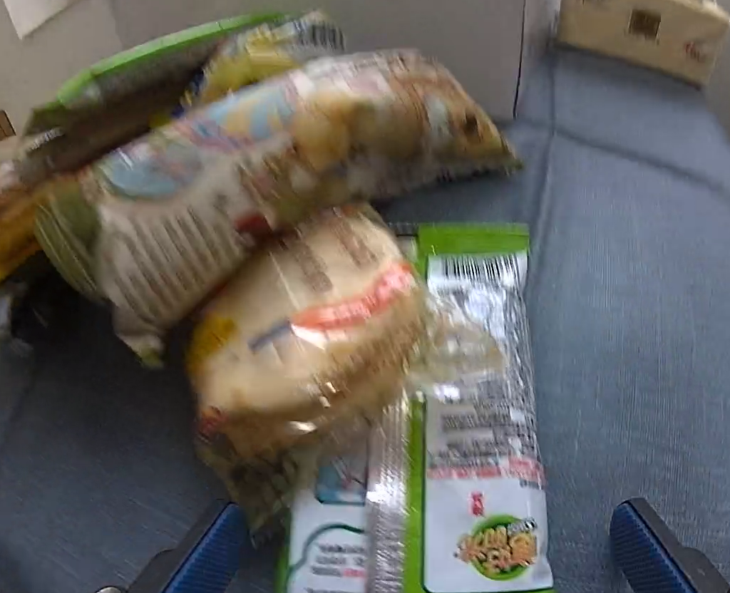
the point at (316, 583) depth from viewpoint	88 mm.
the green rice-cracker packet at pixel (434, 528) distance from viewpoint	92 mm.
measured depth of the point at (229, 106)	137 mm.
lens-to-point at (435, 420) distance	107 mm.
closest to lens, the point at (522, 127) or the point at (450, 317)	The point at (450, 317).
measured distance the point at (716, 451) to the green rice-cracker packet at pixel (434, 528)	104 mm.
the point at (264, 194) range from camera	131 mm.
